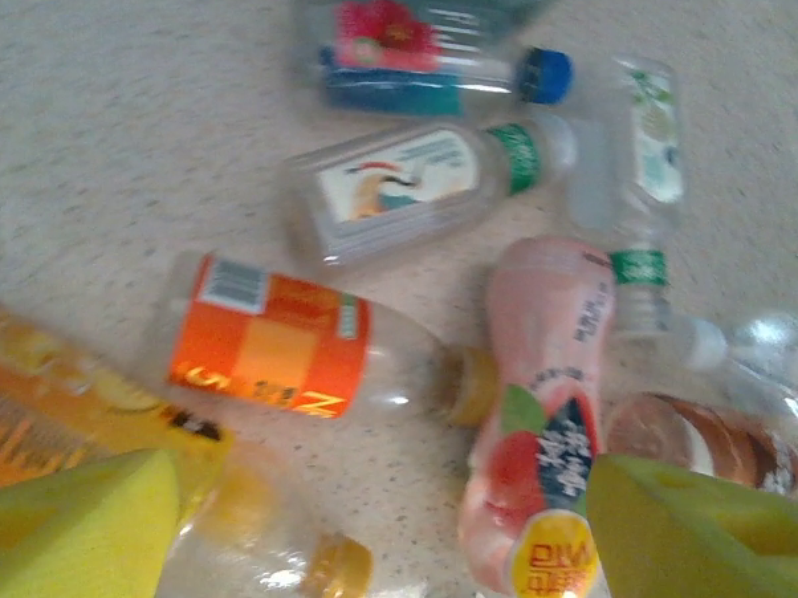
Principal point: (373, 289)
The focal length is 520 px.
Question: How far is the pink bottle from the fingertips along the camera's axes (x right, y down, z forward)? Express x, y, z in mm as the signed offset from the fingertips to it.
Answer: (64, 71, 126)

